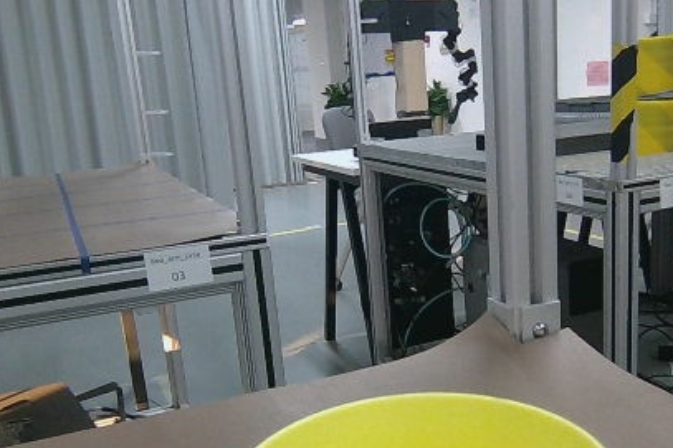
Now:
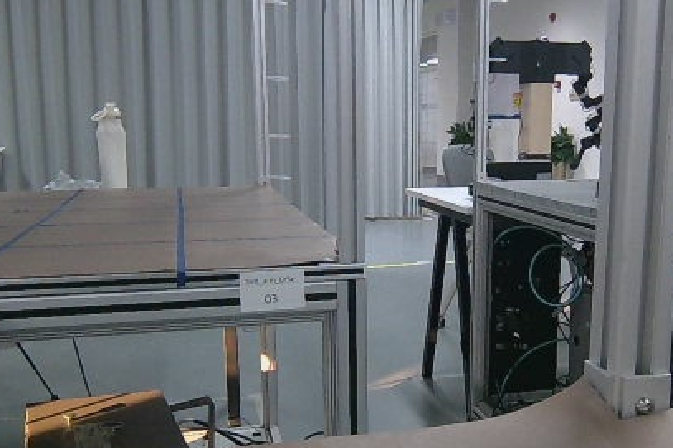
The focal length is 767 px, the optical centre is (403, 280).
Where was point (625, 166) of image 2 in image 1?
[506, 124]
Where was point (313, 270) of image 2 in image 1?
[217, 244]
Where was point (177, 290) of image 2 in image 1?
[82, 276]
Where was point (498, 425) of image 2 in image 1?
[419, 361]
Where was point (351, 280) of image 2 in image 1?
[255, 250]
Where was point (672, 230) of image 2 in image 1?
[550, 174]
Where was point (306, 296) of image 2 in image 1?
[213, 270]
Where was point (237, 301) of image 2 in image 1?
[144, 282]
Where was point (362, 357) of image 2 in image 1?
[274, 323]
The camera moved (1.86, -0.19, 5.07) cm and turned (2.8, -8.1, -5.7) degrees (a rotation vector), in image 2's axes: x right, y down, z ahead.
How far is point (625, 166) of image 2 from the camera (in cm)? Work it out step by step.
In image 1: (506, 124)
Lens distortion: small
With the camera's turn undone = (506, 124) rotated by (-2.8, 8.1, 5.7) degrees = (631, 175)
Shift in y = 175 - 166 = 9 px, too small to triangulate
Depth by eye: about 39.7 cm
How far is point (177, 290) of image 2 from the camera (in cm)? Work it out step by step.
In image 1: (82, 276)
Lens distortion: small
With the camera's turn undone = (82, 276) rotated by (-2.8, 8.1, 5.7) degrees = (203, 288)
Shift in x = 203 - 177 = 26 px
Pixels from centre = 203 - 403 = -200 px
Depth = (focal length * move right - pixels from centre * move ahead) / shift = (767 * 1.86 - (-200) * 5.07) / 26 = (1426.62 - (-1014)) / 26 = 2440.62 / 26 = 93.9 cm
